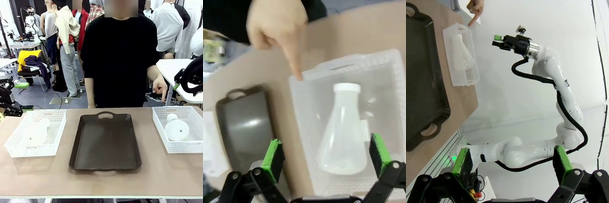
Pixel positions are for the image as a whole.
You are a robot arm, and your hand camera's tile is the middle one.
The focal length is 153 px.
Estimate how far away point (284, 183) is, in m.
0.434
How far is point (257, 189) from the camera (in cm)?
8.2
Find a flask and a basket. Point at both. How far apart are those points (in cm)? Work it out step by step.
Flask: pixel (343, 135), depth ≈ 27.3 cm
Basket: pixel (385, 114), depth ≈ 31.1 cm
Offset across the image ≈ 10.2 cm
Depth offset = 31.1 − 27.3 = 3.8 cm
Straight-line distance = √(offset across the image² + depth offset²) = √(10.2² + 3.8²) = 10.9 cm
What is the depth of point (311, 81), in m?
0.358
